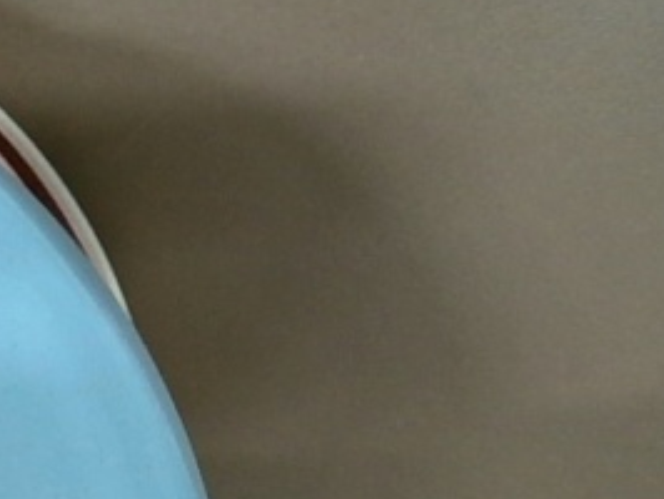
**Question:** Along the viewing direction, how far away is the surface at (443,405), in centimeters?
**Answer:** 20.9 cm

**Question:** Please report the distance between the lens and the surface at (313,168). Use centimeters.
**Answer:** 20.0 cm

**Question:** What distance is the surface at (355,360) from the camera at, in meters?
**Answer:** 0.209 m

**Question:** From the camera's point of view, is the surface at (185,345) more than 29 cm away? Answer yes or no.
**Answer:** No

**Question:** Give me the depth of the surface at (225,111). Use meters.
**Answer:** 0.199 m

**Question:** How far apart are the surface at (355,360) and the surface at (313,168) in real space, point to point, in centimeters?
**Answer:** 4.3 cm

